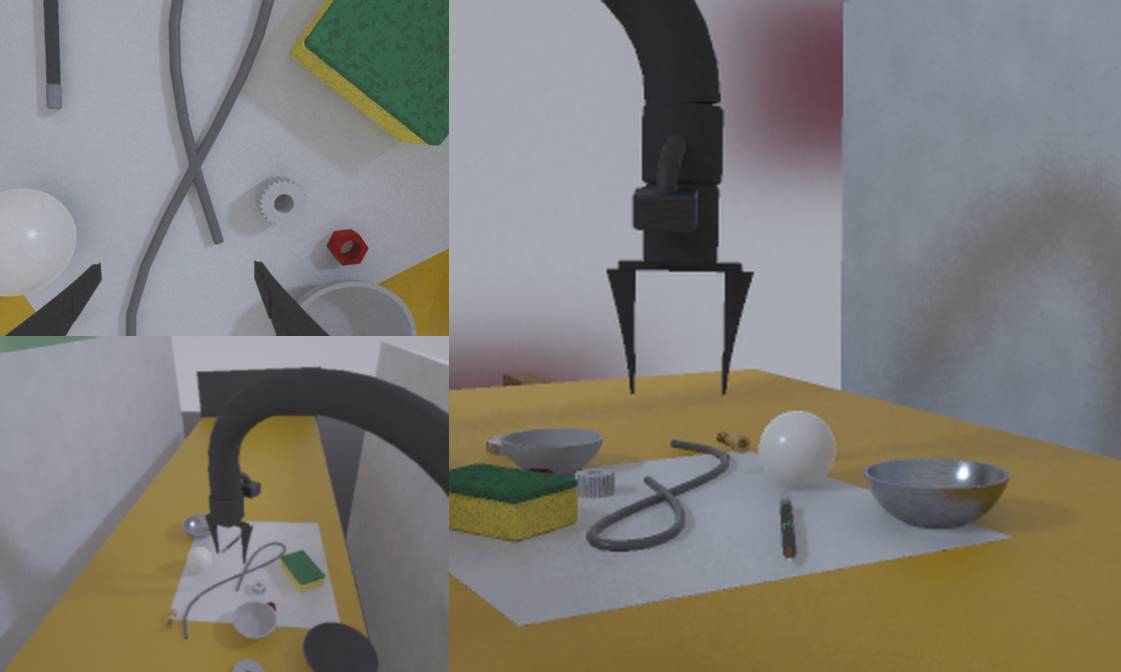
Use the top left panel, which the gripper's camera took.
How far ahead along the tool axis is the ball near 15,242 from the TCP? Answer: ~1.6 cm
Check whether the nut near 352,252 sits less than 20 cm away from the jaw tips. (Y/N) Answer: Y
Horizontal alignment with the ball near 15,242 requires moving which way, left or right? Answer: left
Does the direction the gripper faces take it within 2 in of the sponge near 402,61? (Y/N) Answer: N
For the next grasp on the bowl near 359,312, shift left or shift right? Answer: right
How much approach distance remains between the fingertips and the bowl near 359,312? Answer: ~7.0 cm
